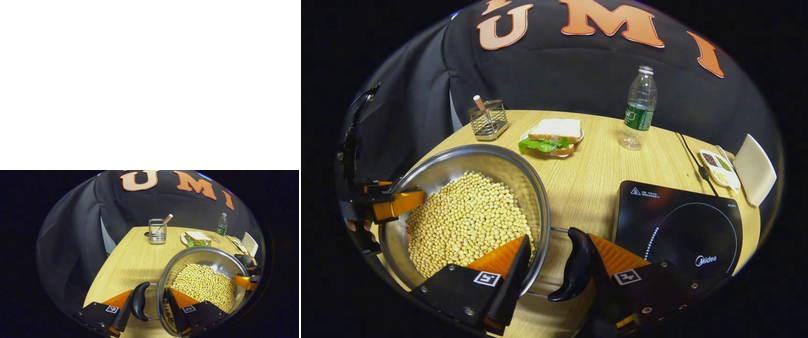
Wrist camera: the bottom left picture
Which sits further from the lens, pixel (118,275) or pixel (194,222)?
pixel (194,222)
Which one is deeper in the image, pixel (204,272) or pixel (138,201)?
pixel (138,201)
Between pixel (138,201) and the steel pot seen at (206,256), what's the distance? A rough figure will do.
564 millimeters
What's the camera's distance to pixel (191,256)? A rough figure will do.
171 millimeters
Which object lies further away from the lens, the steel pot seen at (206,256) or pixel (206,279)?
the steel pot seen at (206,256)
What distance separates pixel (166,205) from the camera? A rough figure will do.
421 millimeters
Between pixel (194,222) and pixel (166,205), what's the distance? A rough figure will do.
266 millimeters
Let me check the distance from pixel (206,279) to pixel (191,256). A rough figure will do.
86 millimeters
